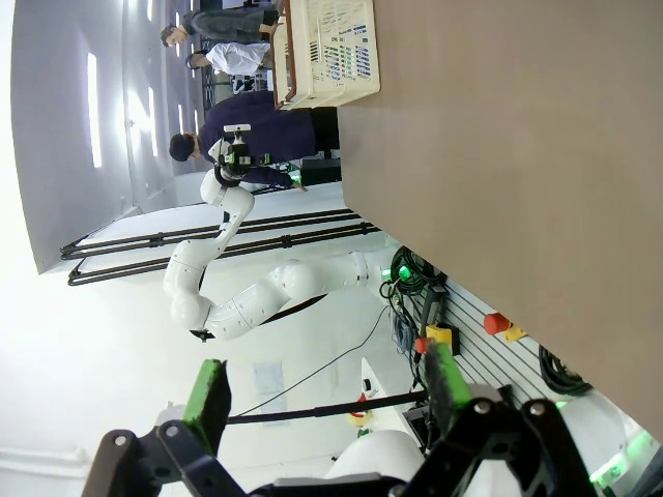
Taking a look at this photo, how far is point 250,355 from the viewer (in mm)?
2174

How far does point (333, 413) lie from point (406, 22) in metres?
0.835

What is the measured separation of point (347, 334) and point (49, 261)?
2.061m

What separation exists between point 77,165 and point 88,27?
134.8cm

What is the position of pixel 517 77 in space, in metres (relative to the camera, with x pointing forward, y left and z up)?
(0.380, -0.229, 0.219)

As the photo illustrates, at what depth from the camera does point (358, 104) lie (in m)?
0.955

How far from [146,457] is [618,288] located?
39.4 cm

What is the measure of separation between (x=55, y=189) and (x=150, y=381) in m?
1.520

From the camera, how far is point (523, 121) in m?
0.392

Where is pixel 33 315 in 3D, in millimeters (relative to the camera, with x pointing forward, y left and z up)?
(1808, 1872, -374)

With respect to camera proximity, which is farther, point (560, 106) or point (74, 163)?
point (74, 163)

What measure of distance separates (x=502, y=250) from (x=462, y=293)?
1.291ft

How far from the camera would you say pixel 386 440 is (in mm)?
430

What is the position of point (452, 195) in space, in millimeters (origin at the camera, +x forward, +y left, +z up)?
(588, -201, 100)

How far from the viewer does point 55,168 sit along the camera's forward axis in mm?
2144

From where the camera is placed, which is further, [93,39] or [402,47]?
[93,39]

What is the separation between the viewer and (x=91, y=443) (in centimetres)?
209.7

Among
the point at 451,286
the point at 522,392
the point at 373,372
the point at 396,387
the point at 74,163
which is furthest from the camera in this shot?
the point at 74,163

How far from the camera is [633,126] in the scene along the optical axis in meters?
0.241

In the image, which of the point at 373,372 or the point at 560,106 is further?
the point at 373,372

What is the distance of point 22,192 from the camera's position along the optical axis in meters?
1.733

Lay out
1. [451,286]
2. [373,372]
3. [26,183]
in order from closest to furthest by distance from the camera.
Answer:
[451,286]
[373,372]
[26,183]

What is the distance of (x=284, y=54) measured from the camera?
1.043 meters
